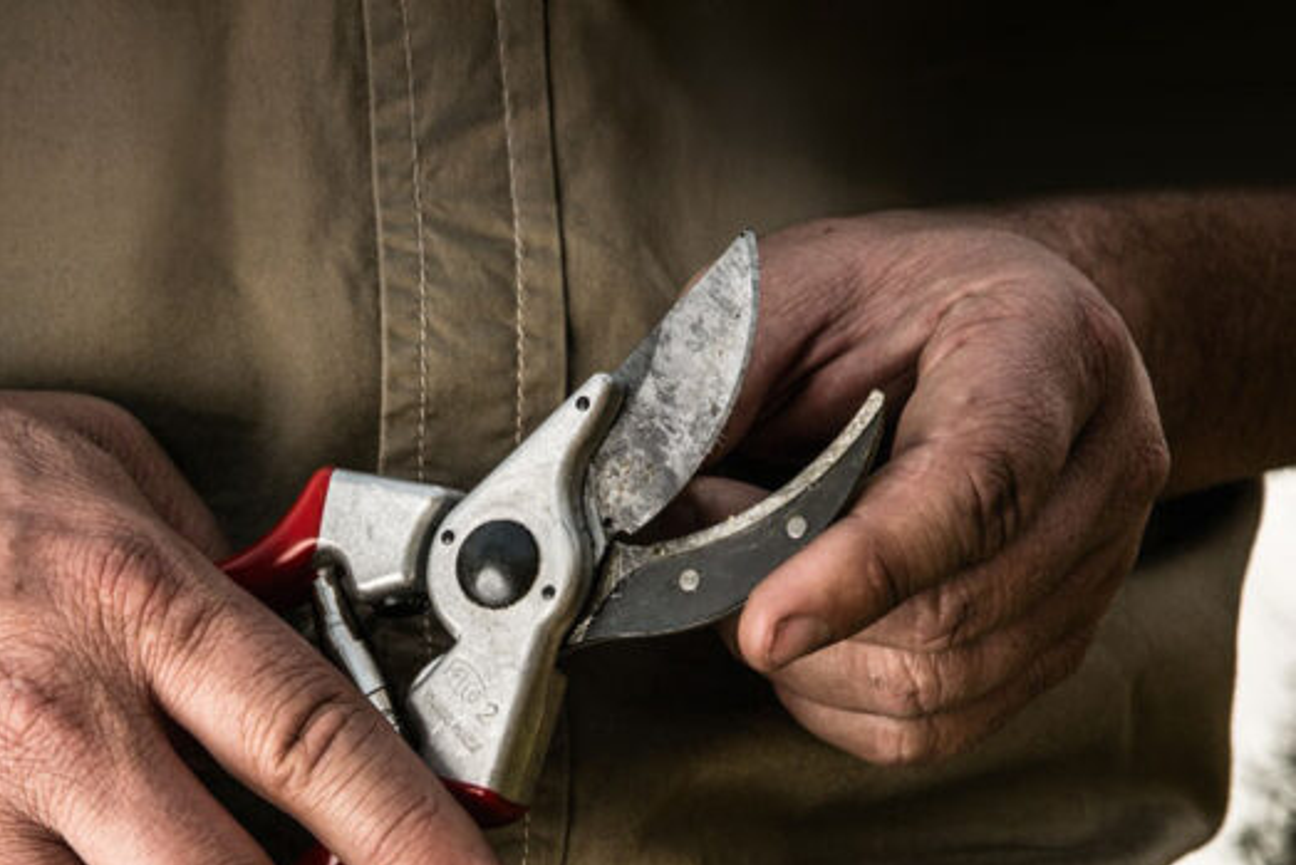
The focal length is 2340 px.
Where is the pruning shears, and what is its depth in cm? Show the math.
Pixel: (546, 551)
Opposite edges: (298, 863), (878, 392)
Size in the image = √((878 − 298)² + (863 − 392)²) = 747 px
True size ≈ 15.7 cm
Depth = focal length × true size ÷ size in the image = 2340 × 15.7 ÷ 747 = 49.2 cm
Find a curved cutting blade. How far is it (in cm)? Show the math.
Pixel: (727, 548)
Opposite edges: (566, 650), (885, 427)
Size in the image = √((885 − 566)² + (650 − 427)²) = 389 px
True size ≈ 8.0 cm
Depth = focal length × true size ÷ size in the image = 2340 × 8.0 ÷ 389 = 48.1 cm
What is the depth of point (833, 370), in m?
0.549
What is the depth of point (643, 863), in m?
0.566
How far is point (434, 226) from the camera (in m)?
0.550
